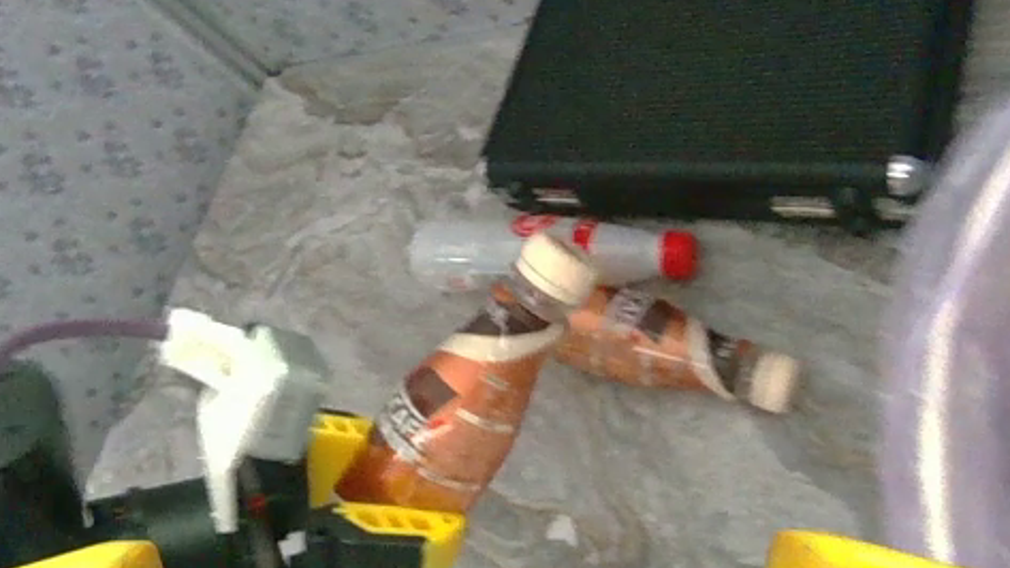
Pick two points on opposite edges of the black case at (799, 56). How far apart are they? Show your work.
Real size ≈ 29.6 cm
Endpoints: (523, 42), (964, 65)
Size in pixels = √((964 − 523)² + (65 − 42)²) = 442 px
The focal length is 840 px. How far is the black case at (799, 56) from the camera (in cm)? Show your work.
Depth = focal length × real size / size in pixels = 840 × 29.6 / 442 = 56.3 cm
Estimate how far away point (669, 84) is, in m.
0.544
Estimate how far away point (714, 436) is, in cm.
48.9
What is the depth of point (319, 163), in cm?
84.0
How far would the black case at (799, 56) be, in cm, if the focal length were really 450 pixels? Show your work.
Depth = focal length × real size / size in pixels = 450 × 29.6 / 442 = 30.1 cm
